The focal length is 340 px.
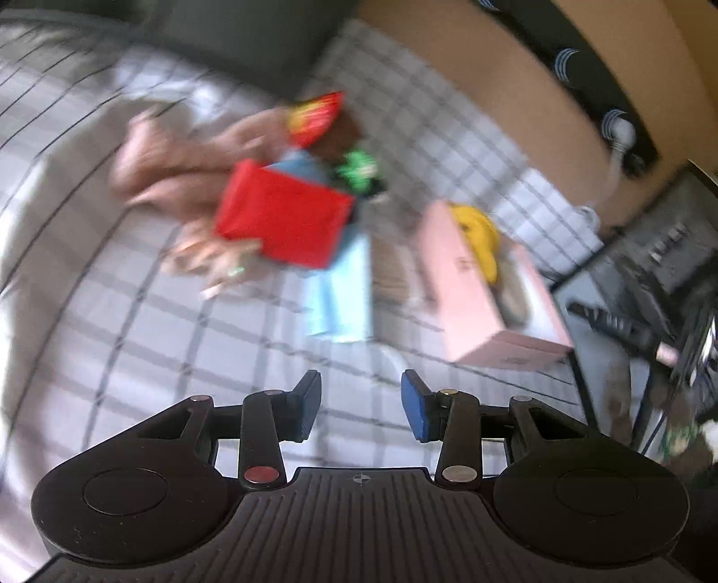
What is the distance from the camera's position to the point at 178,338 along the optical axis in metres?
0.192

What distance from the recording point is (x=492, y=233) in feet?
1.280

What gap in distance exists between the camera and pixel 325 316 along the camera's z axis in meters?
0.268

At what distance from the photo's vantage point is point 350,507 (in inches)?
1.99

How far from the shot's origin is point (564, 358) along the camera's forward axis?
0.475 metres

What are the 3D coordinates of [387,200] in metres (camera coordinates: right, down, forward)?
(0.034, -0.131, 0.431)

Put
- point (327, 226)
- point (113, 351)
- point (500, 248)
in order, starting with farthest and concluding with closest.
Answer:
point (500, 248) > point (327, 226) > point (113, 351)

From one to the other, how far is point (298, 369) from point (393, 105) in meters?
0.342

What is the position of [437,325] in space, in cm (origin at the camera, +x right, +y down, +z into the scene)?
(8.0, 2.7, 35.0)

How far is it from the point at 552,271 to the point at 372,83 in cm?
43.7

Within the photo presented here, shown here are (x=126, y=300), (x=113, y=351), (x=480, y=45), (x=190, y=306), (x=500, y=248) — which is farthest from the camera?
(x=500, y=248)

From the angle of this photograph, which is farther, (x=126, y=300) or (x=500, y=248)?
(x=500, y=248)

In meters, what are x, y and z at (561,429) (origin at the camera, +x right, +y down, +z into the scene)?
(0.053, 0.034, 0.073)

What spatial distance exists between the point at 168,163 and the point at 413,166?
0.319 meters

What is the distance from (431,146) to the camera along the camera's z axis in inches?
16.49

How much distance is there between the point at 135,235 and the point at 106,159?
0.241ft

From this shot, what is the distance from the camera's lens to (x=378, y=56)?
343mm

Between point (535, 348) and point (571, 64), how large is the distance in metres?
0.392

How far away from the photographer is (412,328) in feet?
1.079

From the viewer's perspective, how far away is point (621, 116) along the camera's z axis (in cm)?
33.5

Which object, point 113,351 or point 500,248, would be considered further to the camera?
point 500,248

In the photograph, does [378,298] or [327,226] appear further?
[378,298]

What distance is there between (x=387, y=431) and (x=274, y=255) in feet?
0.548
